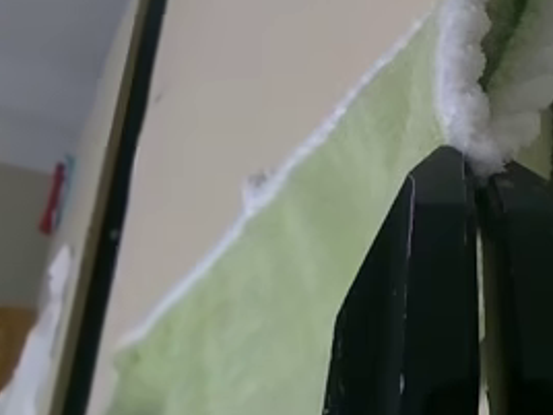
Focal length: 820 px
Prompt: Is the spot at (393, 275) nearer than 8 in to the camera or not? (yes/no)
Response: Yes.

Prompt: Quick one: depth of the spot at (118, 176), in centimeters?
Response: 135.9 cm.

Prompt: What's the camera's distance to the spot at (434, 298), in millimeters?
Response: 88 mm.

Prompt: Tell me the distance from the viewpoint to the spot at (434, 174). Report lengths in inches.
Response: 4.3 in.

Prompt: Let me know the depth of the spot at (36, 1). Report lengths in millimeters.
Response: 2065 mm.

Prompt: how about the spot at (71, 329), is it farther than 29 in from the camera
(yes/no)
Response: Yes.

